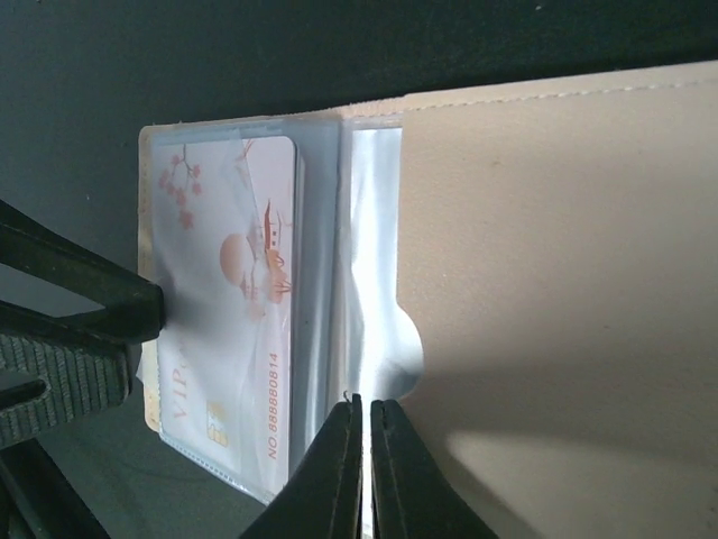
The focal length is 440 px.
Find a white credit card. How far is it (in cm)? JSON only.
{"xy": [222, 193], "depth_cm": 11.1}
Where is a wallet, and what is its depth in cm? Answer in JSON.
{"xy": [557, 280], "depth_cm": 7.5}
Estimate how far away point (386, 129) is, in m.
0.090
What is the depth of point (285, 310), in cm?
10.0
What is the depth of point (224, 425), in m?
0.121
